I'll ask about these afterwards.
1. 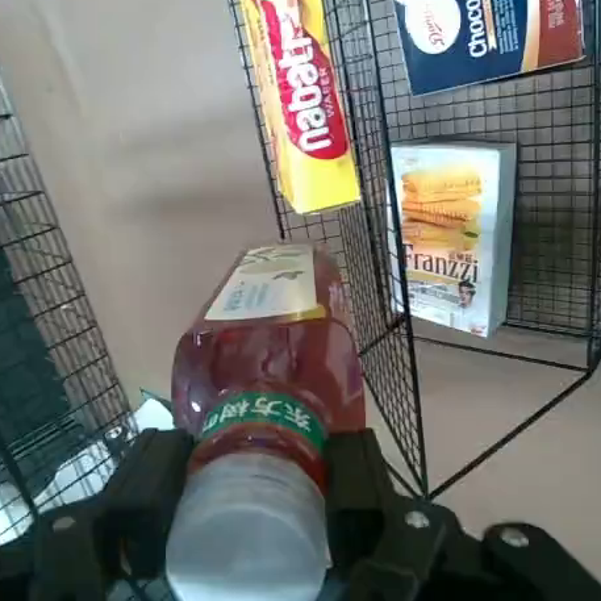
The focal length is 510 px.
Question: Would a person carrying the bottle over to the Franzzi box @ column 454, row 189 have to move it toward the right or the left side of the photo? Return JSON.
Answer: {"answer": "right"}

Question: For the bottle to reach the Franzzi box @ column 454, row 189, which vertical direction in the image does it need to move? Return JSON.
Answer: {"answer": "up"}

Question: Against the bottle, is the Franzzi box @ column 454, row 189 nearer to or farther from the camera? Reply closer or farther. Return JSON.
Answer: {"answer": "farther"}

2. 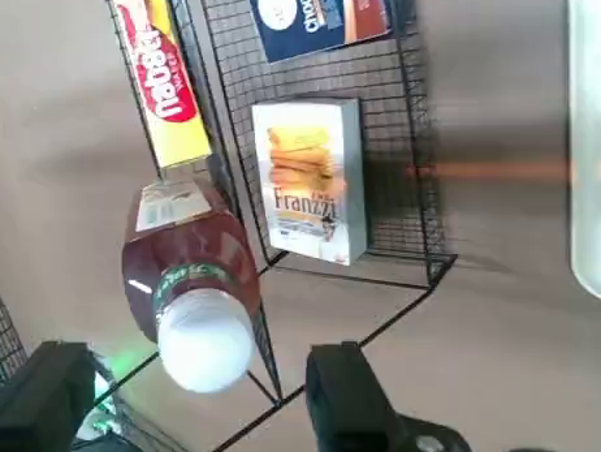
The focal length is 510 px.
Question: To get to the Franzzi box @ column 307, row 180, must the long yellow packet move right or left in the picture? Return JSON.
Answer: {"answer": "right"}

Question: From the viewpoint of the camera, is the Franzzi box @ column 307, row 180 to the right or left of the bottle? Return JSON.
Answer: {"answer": "right"}

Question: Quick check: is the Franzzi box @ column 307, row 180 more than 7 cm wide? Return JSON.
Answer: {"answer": true}

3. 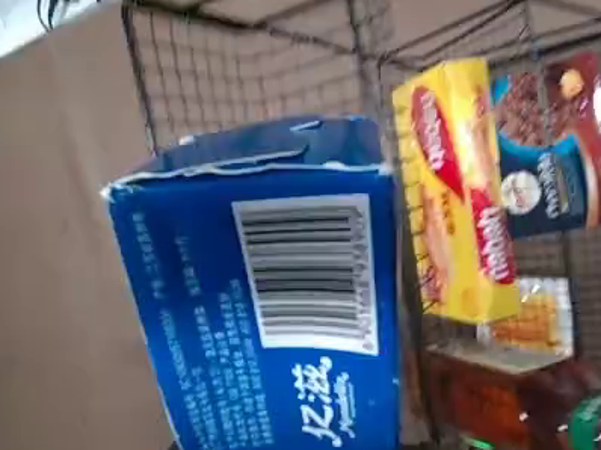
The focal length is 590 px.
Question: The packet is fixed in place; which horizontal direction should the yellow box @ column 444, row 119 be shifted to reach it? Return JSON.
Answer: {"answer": "right"}

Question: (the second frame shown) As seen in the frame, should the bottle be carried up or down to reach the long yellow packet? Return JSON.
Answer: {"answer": "up"}

